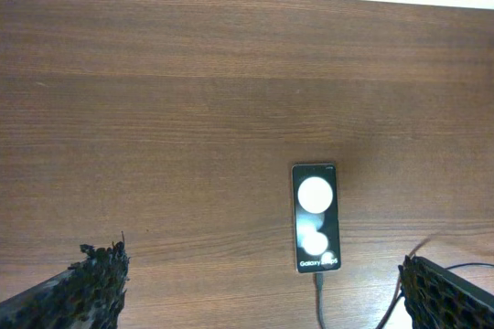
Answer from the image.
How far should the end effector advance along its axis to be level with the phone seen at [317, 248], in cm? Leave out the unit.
28.2
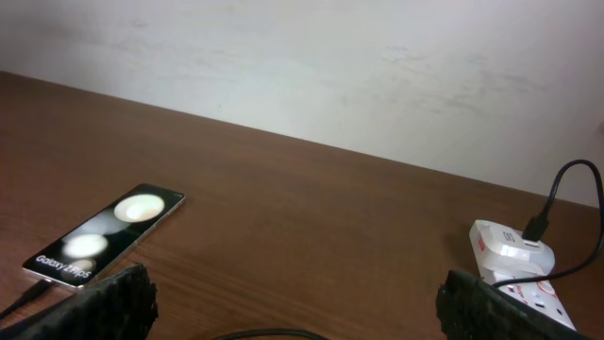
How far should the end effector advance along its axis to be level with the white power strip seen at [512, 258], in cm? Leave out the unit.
17.7
